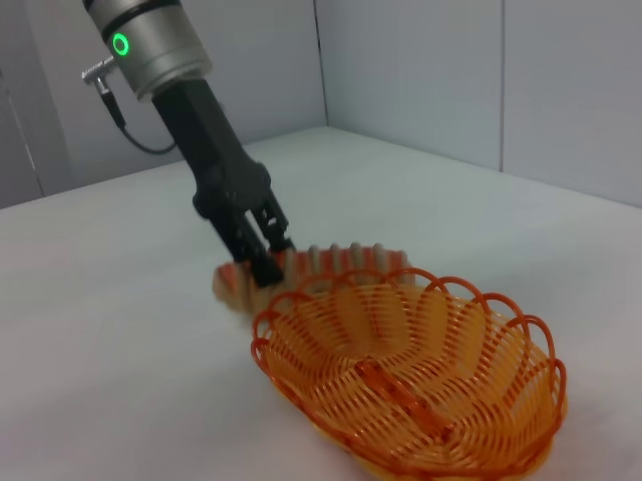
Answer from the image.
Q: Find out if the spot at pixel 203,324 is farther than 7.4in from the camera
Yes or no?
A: Yes.
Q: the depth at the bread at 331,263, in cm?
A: 42.2cm.
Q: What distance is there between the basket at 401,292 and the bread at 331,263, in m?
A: 0.059m.
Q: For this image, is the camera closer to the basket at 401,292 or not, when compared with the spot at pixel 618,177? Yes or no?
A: Yes.
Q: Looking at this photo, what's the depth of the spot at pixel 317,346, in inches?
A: 15.1in.
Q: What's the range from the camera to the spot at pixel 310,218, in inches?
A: 25.0in.
